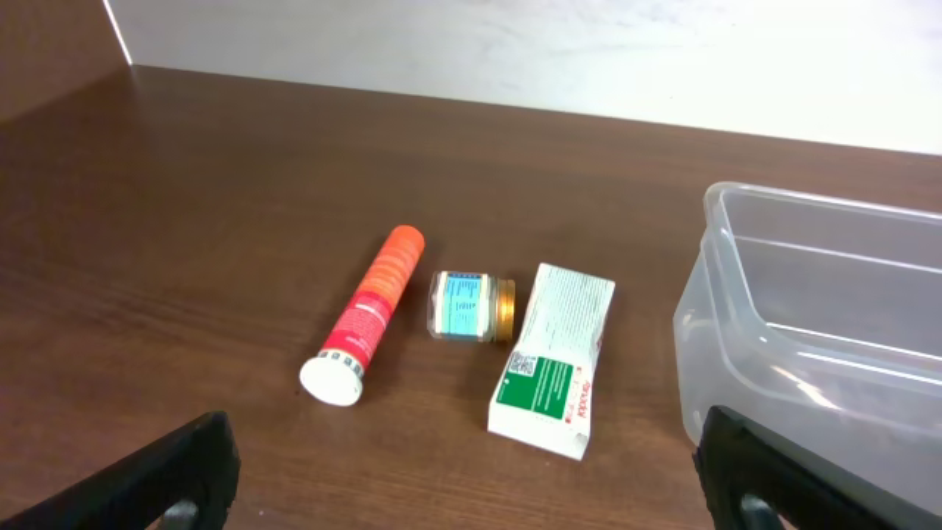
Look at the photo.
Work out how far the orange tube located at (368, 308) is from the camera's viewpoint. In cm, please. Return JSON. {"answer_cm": 28.6}
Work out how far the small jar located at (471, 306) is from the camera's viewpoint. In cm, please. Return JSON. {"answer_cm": 28.3}
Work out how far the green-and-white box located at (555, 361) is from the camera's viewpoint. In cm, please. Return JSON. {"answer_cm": 25.9}
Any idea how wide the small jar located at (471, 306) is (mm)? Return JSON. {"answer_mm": 51}
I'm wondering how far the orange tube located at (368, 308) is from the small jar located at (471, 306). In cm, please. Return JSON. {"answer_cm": 6.2}
